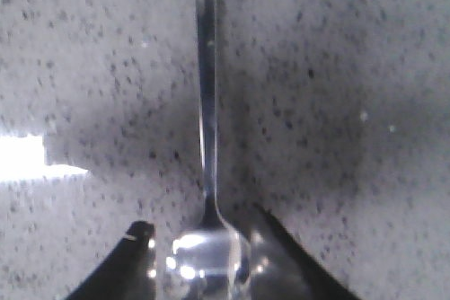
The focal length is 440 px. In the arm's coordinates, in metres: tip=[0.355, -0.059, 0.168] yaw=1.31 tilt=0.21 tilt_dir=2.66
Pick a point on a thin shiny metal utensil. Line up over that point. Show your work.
Thin shiny metal utensil: pixel (207, 277)
Where the gripper would land: (200, 193)
Gap right in the image ~ 0.001 m
Gap up in the image ~ -0.032 m
Image right, in the arm's axes = (cos(yaw), sin(yaw)) = (cos(1.31), sin(1.31)) = (0.258, 0.966)
Image up, in the arm's axes = (-sin(yaw), cos(yaw)) = (-0.966, 0.258)
Move = gap right * image right + gap up * image up = 0.001 * (0.258, 0.966) + (-0.032) * (-0.966, 0.258) = (0.031, -0.007) m
Goal = tip + move = (0.355, -0.059) + (0.031, -0.007) = (0.386, -0.066) m
Distance to move = sqrt(0.031**2 + (-0.007)**2) = 0.032 m
Lined up before the move (within 0.02 m)? 0.032 >= 0.02, so no
